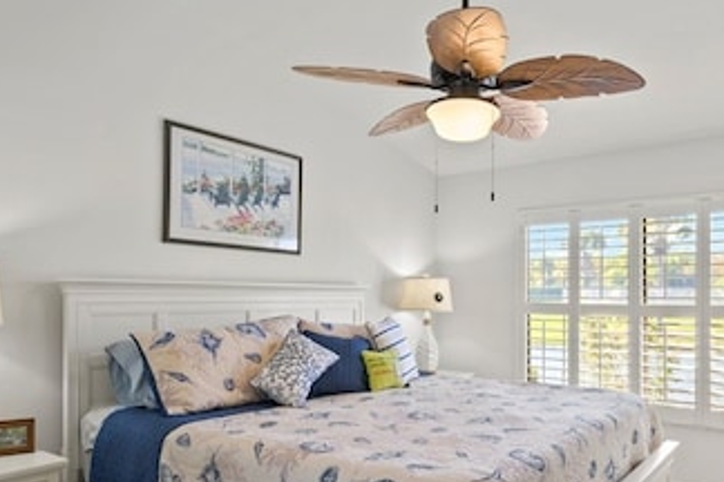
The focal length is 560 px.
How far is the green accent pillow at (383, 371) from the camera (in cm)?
316.2
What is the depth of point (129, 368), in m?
2.58
